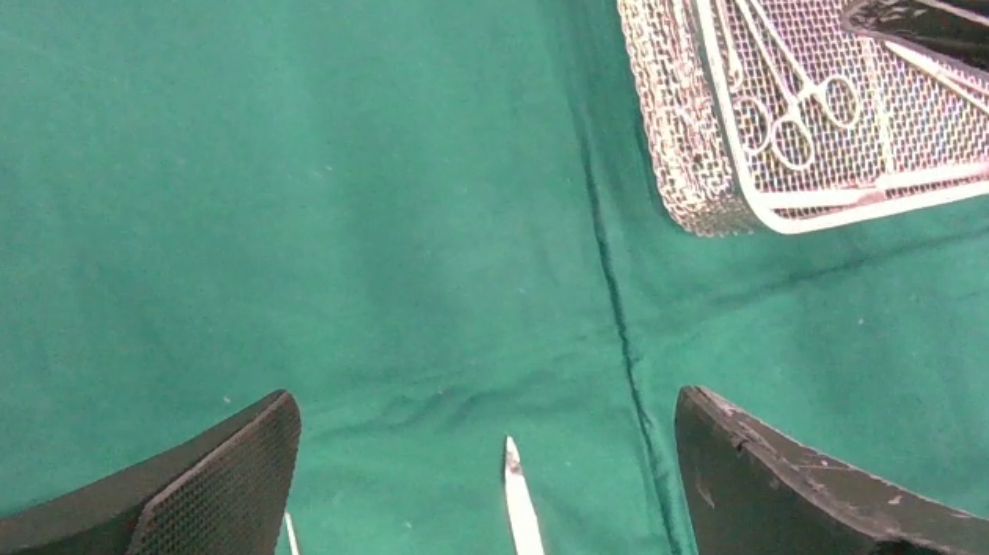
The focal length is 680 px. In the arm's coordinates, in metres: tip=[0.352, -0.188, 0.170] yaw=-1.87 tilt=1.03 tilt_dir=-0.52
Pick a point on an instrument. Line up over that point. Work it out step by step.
Instrument: pixel (834, 93)
Where the gripper would land: (365, 400)
Gap right in the picture ≈ 0.263 m
Gap up in the picture ≈ 0.176 m
Picture right, in the arm's axes = (cos(yaw), sin(yaw)) = (cos(-1.87), sin(-1.87)) = (-0.295, -0.956)
Picture up, in the arm's axes = (-sin(yaw), cos(yaw)) = (0.956, -0.295)
Move = gap right * picture right + gap up * picture up = 0.263 * (-0.295, -0.956) + 0.176 * (0.956, -0.295) = (0.091, -0.303) m
Target = tip + move = (0.352, -0.188) + (0.091, -0.303) = (0.443, -0.491) m
Length of the move = sqrt(0.091^2 + (-0.303)^2) = 0.316 m
Lined up already (within 0.02 m)? 0.316 >= 0.02, so no
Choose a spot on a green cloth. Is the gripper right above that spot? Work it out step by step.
Green cloth: pixel (218, 171)
Where the gripper would land: (365, 400)
Gap right in the picture ≈ -0.063 m
Gap up in the picture ≈ 0.093 m
Picture right, in the arm's axes = (cos(yaw), sin(yaw)) = (cos(-1.87), sin(-1.87)) = (-0.295, -0.956)
Picture up, in the arm's axes = (-sin(yaw), cos(yaw)) = (0.956, -0.295)
Move = gap right * picture right + gap up * picture up = -0.063 * (-0.295, -0.956) + 0.093 * (0.956, -0.295) = (0.107, 0.033) m
Target = tip + move = (0.352, -0.188) + (0.107, 0.033) = (0.459, -0.155) m
Length of the move = sqrt(0.107^2 + 0.033^2) = 0.112 m
Lined up (within 0.02 m)? 0.112 >= 0.02, so no
